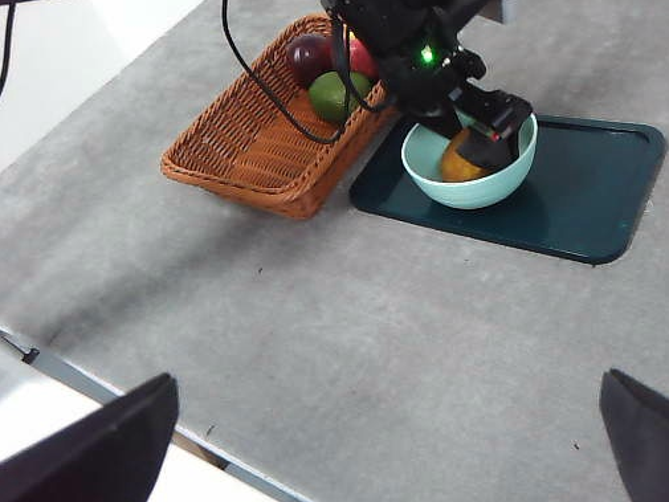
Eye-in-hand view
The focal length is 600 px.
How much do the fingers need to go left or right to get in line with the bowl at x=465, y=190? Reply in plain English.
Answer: To line the gripper up with the bowl at x=465, y=190, it needs to move 0.063 meters to the right.
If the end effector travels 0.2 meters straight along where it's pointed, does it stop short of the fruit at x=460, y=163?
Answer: yes
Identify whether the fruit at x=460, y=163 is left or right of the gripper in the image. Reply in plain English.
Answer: With the gripper as reference, the fruit at x=460, y=163 sits to the right.
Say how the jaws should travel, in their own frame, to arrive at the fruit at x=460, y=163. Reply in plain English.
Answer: The fingertips will meet the fruit at x=460, y=163 after a gripper-frame move of 0.062 meters to the right, 0.048 meters down and 0.409 meters forward.
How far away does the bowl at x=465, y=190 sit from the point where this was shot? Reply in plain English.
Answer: From the look of it, the bowl at x=465, y=190 is 0.495 meters from the camera.
